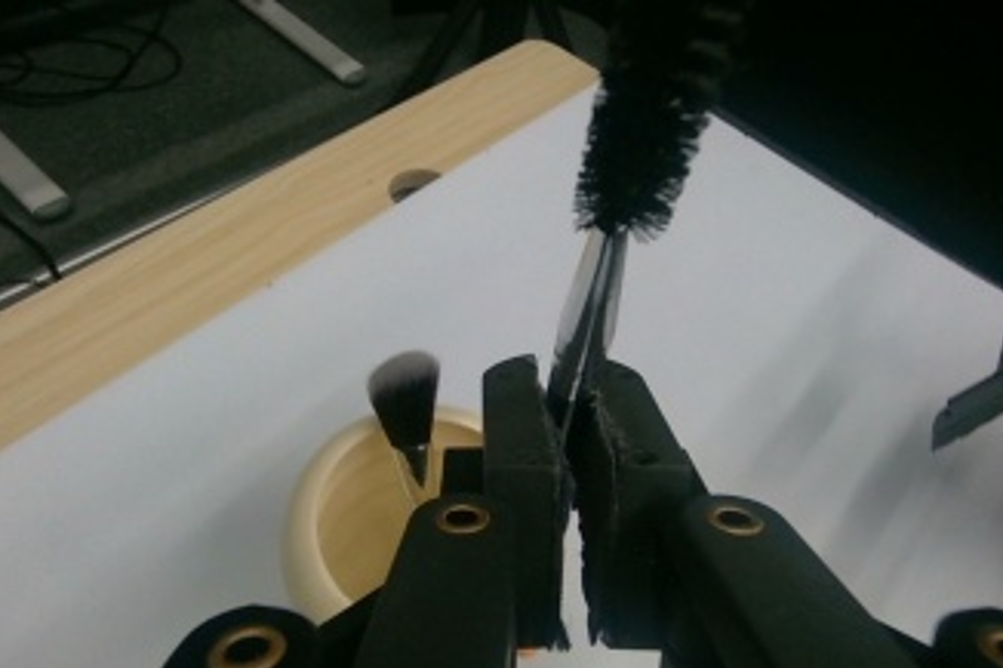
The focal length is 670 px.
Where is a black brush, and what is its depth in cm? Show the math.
Position in the image: (404, 377)
Endpoints: (376, 414), (431, 421)
Apparent size = sqrt((431 - 376)^2 + (421 - 414)^2) = 55 px
True size: about 2.0 cm
Depth = focal length * true size / apparent size = 670 * 2.0 / 55 = 24.4 cm
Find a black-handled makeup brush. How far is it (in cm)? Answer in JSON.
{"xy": [672, 38], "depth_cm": 7.5}
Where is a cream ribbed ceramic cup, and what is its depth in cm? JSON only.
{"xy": [352, 506], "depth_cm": 27.5}
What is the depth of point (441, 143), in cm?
52.8
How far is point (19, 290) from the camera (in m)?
1.151
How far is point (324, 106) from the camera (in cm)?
153.3
